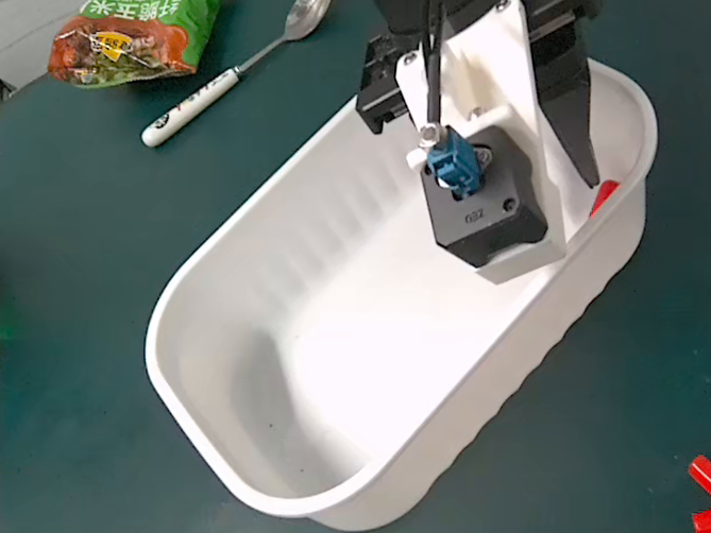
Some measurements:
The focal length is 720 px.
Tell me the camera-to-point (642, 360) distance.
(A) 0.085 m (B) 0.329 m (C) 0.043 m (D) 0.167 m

(B)

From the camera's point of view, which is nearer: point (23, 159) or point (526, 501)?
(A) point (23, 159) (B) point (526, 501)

(B)

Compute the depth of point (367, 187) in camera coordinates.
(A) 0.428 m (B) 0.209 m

(A)

